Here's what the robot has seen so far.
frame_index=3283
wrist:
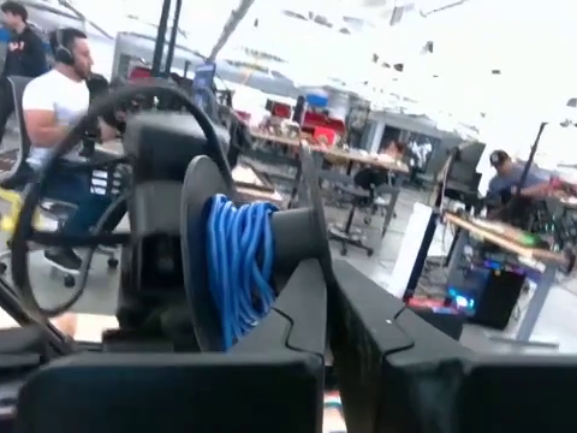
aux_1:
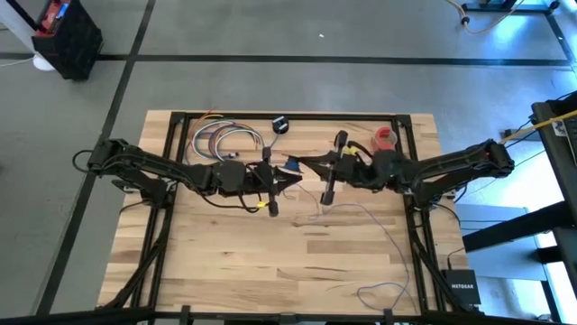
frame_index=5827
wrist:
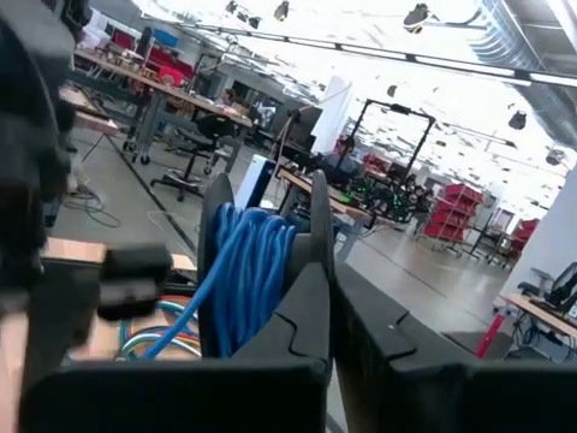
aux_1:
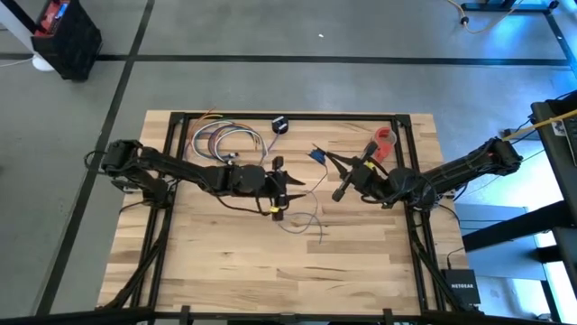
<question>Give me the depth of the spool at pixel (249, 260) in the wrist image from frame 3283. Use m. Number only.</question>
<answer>0.12</answer>
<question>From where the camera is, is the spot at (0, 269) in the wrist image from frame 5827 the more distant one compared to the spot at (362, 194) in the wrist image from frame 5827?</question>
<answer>No.</answer>
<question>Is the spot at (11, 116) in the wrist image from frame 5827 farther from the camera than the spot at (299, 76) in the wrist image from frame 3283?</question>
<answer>No.</answer>
